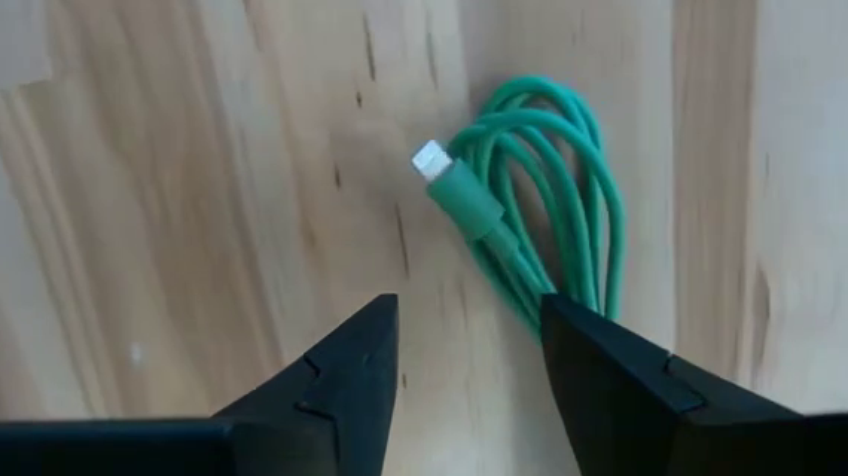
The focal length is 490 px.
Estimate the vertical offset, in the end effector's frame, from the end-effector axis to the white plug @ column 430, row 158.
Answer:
Shift 1.3 inches up.
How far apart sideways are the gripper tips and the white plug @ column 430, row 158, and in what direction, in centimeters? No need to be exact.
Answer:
1 centimeter left.
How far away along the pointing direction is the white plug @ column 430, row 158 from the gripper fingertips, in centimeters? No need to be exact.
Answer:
1 centimeter.
